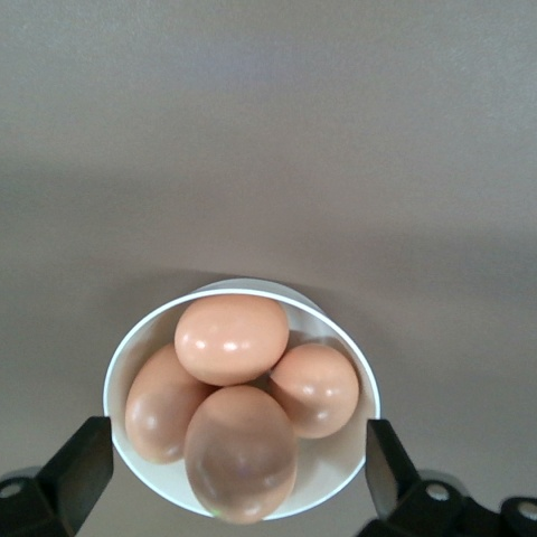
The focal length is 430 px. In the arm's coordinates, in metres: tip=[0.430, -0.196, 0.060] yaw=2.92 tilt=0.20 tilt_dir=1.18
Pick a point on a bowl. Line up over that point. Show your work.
Bowl: pixel (331, 459)
Going straight down, the gripper lands at: (242, 427)
Error right in the picture: about 0.038 m
Error up in the picture: about -0.037 m
Picture right, in the arm's axes = (cos(yaw), sin(yaw)) = (cos(2.92), sin(2.92)) = (-0.976, 0.220)
Picture up, in the arm's axes = (-sin(yaw), cos(yaw)) = (-0.220, -0.976)
Move = error right * picture right + error up * picture up = 0.038 * (-0.976, 0.220) + (-0.037) * (-0.220, -0.976) = (-0.029, 0.044) m
Goal = tip + move = (0.430, -0.196) + (-0.029, 0.044) = (0.401, -0.152) m
Distance to move = sqrt((-0.029)^2 + 0.044^2) = 0.053 m
Already lined up (within 0.02 m)? 0.053 >= 0.02, so no
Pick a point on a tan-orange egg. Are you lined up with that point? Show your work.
Tan-orange egg: pixel (314, 385)
Going straight down, the gripper lands at: (242, 427)
Error right in the picture: about 0.029 m
Error up in the picture: about 0.002 m
Picture right, in the arm's axes = (cos(yaw), sin(yaw)) = (cos(2.92), sin(2.92)) = (-0.976, 0.220)
Picture up, in the arm's axes = (-sin(yaw), cos(yaw)) = (-0.220, -0.976)
Move = error right * picture right + error up * picture up = 0.029 * (-0.976, 0.220) + 0.002 * (-0.220, -0.976) = (-0.029, 0.004) m
Goal = tip + move = (0.430, -0.196) + (-0.029, 0.004) = (0.401, -0.192) m
Distance to move = sqrt((-0.029)^2 + 0.004^2) = 0.029 m
Lined up (within 0.02 m)? 0.029 >= 0.02, so no
